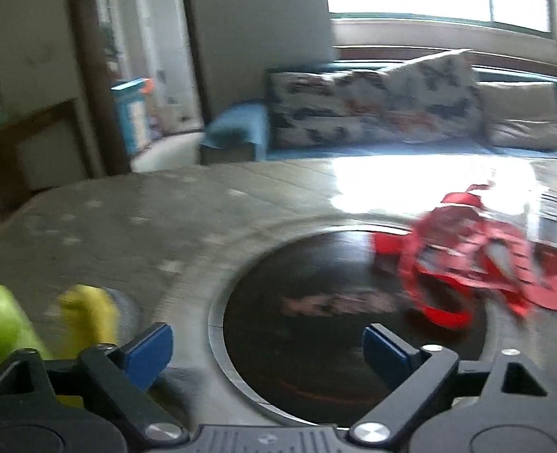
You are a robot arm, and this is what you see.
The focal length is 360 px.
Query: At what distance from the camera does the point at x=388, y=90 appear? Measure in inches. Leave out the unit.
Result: 64.2
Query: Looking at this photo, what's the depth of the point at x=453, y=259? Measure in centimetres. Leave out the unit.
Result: 29.4
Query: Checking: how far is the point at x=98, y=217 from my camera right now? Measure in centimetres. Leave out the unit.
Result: 47.7
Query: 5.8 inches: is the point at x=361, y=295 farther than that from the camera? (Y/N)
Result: Y
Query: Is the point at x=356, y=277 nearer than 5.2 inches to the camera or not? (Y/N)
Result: N
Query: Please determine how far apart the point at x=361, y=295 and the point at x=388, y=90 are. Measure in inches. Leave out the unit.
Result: 63.4
